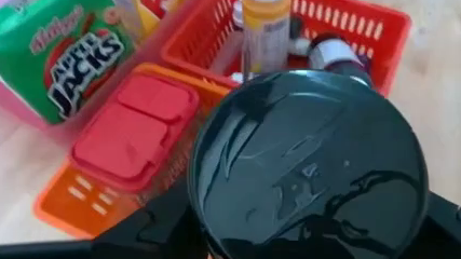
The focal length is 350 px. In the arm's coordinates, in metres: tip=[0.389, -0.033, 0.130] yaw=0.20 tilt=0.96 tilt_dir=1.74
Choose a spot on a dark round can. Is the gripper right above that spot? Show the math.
Dark round can: pixel (309, 176)
Going straight down, the gripper lands at: (290, 175)
Gap right in the picture ≈ -0.001 m
Gap up in the picture ≈ -0.016 m
Picture right, in the arm's axes = (cos(yaw), sin(yaw)) = (cos(0.20), sin(0.20)) = (0.980, 0.199)
Picture up, in the arm's axes = (-sin(yaw), cos(yaw)) = (-0.199, 0.980)
Move = gap right × picture right + gap up × picture up = -0.001 × (0.980, 0.199) + (-0.016) × (-0.199, 0.980) = (0.002, -0.016) m
Target = tip + move = (0.389, -0.033) + (0.002, -0.016) = (0.391, -0.049) m
Distance to move = √(0.002² + (-0.016)²) = 0.016 m
Lined up (within 0.02 m)? 0.016 < 0.02, so yes
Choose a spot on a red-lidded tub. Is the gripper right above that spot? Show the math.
Red-lidded tub: pixel (137, 127)
Going straight down, the gripper lands at: (290, 175)
Gap right in the picture ≈ -0.069 m
Gap up in the picture ≈ 0.048 m
Picture right, in the arm's axes = (cos(yaw), sin(yaw)) = (cos(0.20), sin(0.20)) = (0.980, 0.199)
Picture up, in the arm's axes = (-sin(yaw), cos(yaw)) = (-0.199, 0.980)
Move = gap right × picture right + gap up × picture up = -0.069 × (0.980, 0.199) + 0.048 × (-0.199, 0.980) = (-0.077, 0.033) m
Target = tip + move = (0.389, -0.033) + (-0.077, 0.033) = (0.312, 0.000) m
Distance to move = √((-0.077)² + 0.033²) = 0.084 m
Lined up (within 0.02 m)? 0.084 ≥ 0.02, so no
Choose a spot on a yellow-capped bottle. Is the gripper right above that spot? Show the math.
Yellow-capped bottle: pixel (263, 4)
Going straight down, the gripper lands at: (290, 175)
Gap right in the picture ≈ -0.005 m
Gap up in the picture ≈ 0.142 m
Picture right, in the arm's axes = (cos(yaw), sin(yaw)) = (cos(0.20), sin(0.20)) = (0.980, 0.199)
Picture up, in the arm's axes = (-sin(yaw), cos(yaw)) = (-0.199, 0.980)
Move = gap right × picture right + gap up × picture up = -0.005 × (0.980, 0.199) + 0.142 × (-0.199, 0.980) = (-0.033, 0.138) m
Target = tip + move = (0.389, -0.033) + (-0.033, 0.138) = (0.356, 0.105) m
Distance to move = √((-0.033)² + 0.138²) = 0.142 m
Lined up (within 0.02 m)? 0.142 ≥ 0.02, so no
